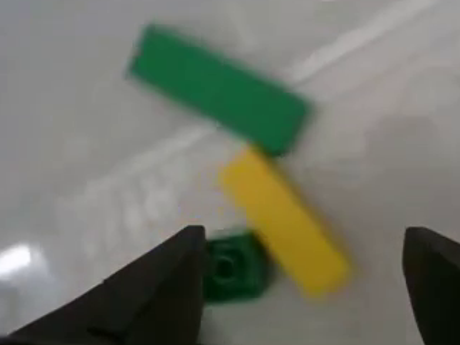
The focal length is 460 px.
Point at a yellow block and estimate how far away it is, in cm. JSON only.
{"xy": [281, 220], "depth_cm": 21.6}
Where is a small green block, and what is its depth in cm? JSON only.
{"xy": [234, 265], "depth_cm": 21.9}
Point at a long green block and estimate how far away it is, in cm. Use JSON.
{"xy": [217, 90], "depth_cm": 22.1}
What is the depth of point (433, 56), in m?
0.209
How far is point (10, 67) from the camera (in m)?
0.276
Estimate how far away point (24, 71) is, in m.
0.274
